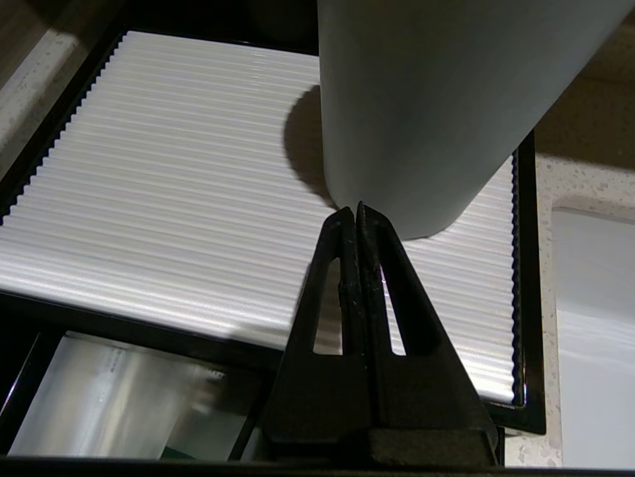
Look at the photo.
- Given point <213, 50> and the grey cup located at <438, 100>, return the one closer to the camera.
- The grey cup located at <438, 100>.
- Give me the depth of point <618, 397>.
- 0.323 m.
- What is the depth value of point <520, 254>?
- 0.171 m.
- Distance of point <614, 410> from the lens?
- 0.320 m.
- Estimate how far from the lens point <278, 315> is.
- 0.155 m.
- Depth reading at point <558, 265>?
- 0.285 m.
